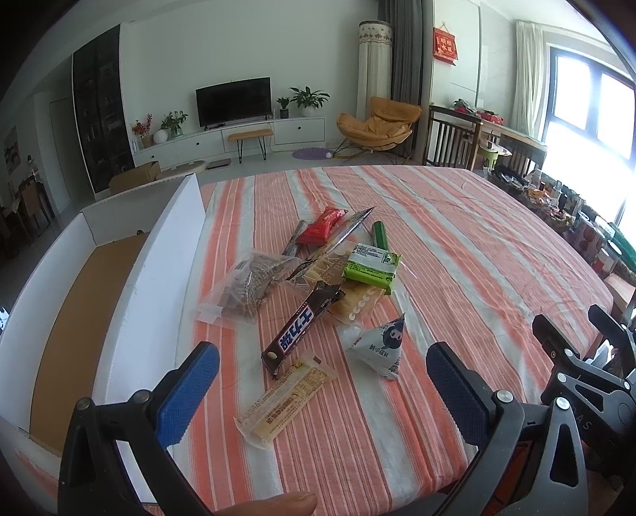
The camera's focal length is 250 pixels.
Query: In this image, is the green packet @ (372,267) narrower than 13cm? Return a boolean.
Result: True
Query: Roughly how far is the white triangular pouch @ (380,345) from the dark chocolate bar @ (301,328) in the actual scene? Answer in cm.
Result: 7.2cm.
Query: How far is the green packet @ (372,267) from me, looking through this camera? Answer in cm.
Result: 24.6cm.
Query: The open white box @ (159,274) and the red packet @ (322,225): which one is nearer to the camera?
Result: The open white box.
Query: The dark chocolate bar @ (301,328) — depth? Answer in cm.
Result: 21.8cm.
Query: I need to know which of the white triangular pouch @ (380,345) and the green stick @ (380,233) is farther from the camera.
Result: The green stick.
